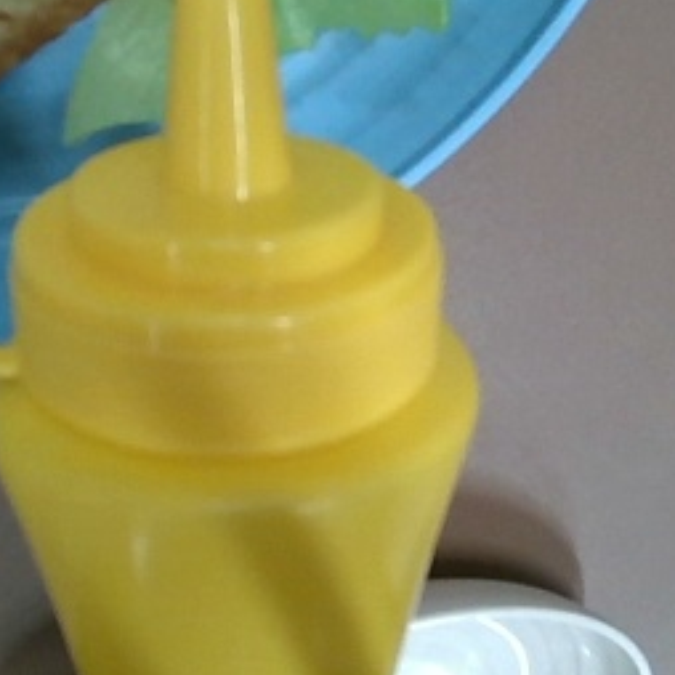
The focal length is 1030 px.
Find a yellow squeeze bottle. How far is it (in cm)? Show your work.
Pixel: (227, 429)
Edge pixels: (18, 320), (464, 452)
Apparent size = sqrt((464 - 18)**2 + (452 - 320)**2) = 465 px
Real size ~ 3.9 cm
Distance from the camera = focal length * real size / apparent size = 1030 * 3.9 / 465 = 8.6 cm
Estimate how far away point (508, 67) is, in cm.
16.5
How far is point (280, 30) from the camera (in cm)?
14.4
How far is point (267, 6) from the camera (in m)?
0.087
